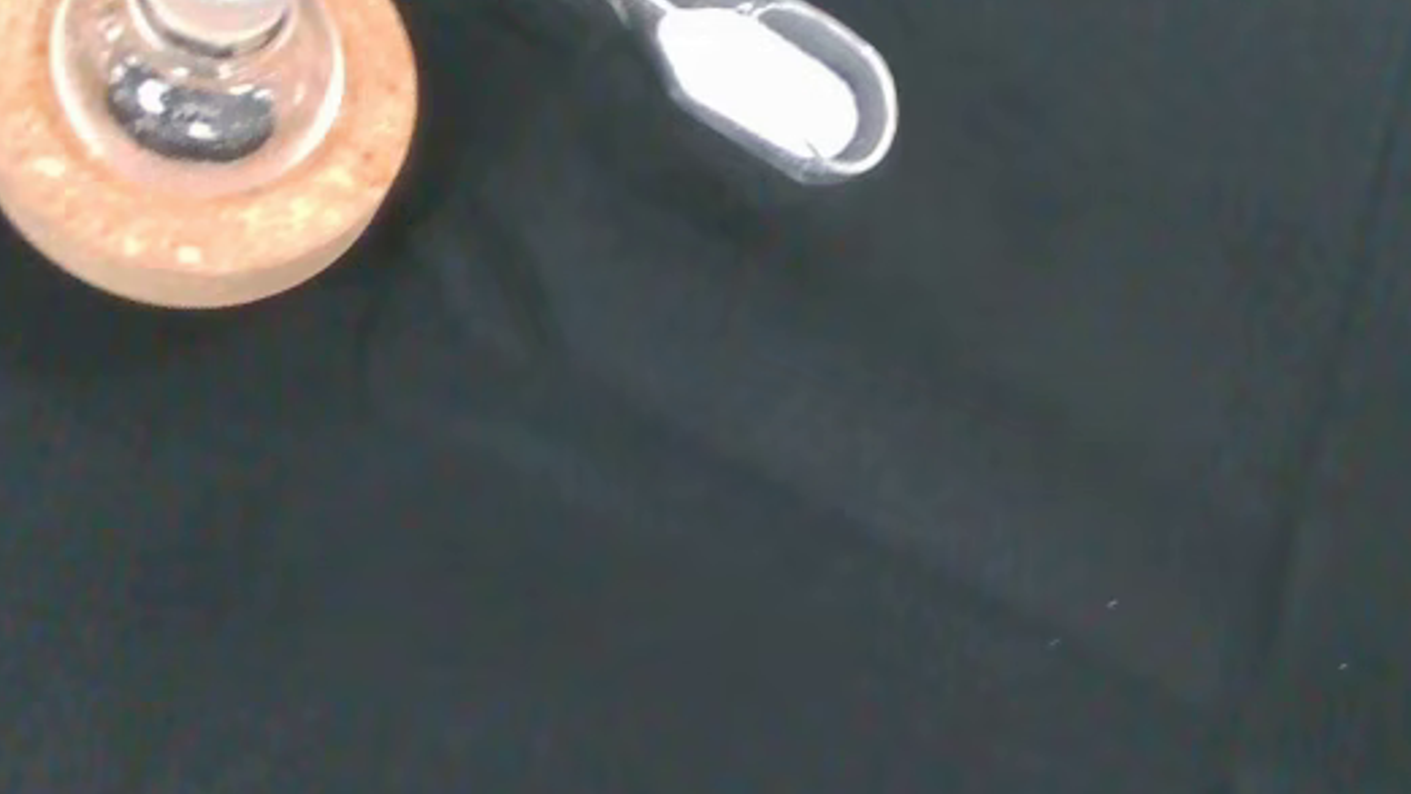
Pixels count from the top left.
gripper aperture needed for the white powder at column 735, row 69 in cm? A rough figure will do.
2cm
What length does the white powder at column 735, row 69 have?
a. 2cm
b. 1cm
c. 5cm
c. 5cm
